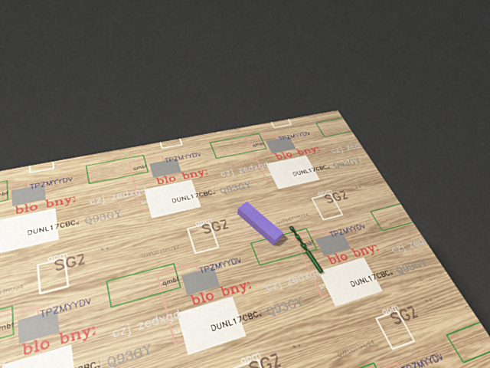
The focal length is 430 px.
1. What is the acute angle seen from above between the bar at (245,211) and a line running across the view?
44°
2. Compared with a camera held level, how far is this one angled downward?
52°
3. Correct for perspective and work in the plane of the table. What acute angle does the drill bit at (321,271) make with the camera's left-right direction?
61°
